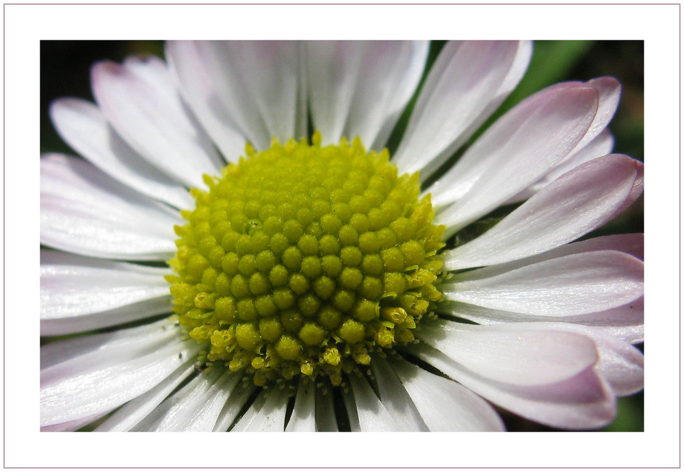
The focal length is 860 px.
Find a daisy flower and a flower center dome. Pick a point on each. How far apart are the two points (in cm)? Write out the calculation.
Daisy flower: pixel (336, 242), depth ~ 2.6 cm
Flower center dome: pixel (305, 260), depth ~ 2.6 cm
Difference in the image plane ~ 0.1 cm
Depth difference = 2.6 - 2.6 = 0.0 cm
Straight-line distance = sqrt(difference in the image plane**2 + depth difference**2) = sqrt(0.1**2 + 0.0**2) = 0.1 cm
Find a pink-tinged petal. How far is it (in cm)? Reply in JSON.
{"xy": [542, 399], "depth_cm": 2.2}
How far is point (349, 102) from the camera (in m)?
0.031
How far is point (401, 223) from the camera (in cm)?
2.6
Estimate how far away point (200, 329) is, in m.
0.026
